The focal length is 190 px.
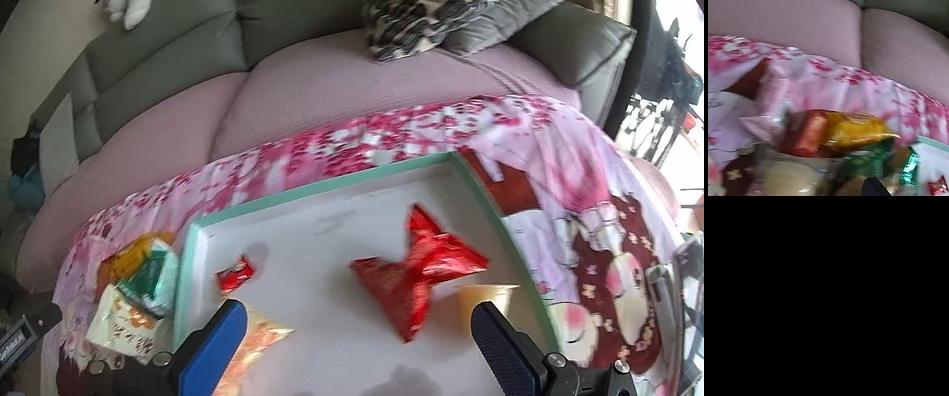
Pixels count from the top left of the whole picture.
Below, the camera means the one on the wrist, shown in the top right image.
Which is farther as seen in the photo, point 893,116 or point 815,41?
point 815,41

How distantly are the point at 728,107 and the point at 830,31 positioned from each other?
1.167 ft

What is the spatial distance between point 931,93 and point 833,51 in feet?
0.841

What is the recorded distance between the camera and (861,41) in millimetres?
577

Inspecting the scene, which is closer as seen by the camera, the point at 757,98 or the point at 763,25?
the point at 757,98

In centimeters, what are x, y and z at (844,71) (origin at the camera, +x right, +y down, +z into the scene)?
(3.2, -4.9, 36.4)

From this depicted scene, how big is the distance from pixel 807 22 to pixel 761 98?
1.151ft

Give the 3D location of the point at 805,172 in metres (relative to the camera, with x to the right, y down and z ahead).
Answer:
(-0.021, 0.073, 0.179)

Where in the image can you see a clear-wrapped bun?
[786,184]

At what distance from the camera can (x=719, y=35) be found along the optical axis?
414mm

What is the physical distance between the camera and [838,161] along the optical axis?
0.205 metres

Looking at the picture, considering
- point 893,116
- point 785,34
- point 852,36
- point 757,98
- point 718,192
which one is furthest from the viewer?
point 852,36

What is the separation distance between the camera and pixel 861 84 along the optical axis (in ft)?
1.147

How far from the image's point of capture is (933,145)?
0.887ft

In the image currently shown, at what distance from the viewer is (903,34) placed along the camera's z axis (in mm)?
601

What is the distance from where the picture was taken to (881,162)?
0.208m

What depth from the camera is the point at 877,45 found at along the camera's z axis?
523 millimetres

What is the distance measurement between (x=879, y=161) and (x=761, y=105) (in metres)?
0.154
